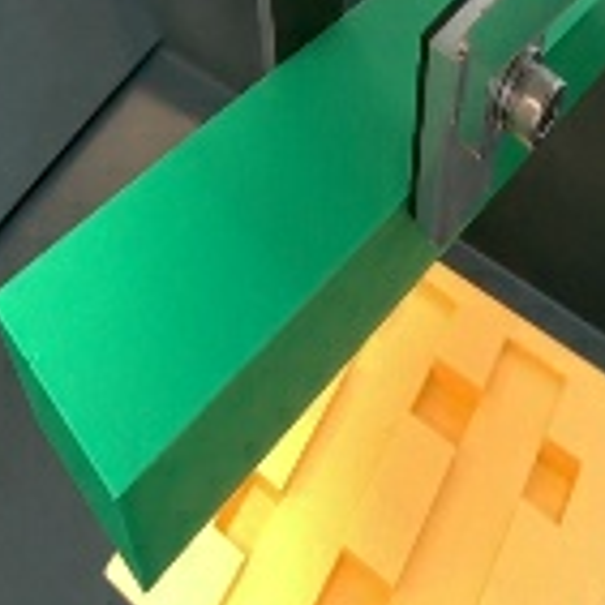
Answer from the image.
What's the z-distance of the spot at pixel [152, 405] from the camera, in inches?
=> Its depth is about 4.2in.
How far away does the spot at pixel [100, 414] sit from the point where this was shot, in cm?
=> It's roughly 10.6cm from the lens.
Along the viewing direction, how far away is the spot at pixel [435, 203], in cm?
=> Looks like 12.3cm.
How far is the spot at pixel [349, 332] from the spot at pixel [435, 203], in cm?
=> 2.9cm
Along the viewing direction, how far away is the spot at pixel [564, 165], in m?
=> The depth is 0.411m.
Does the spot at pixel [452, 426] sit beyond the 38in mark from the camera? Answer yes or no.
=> No.
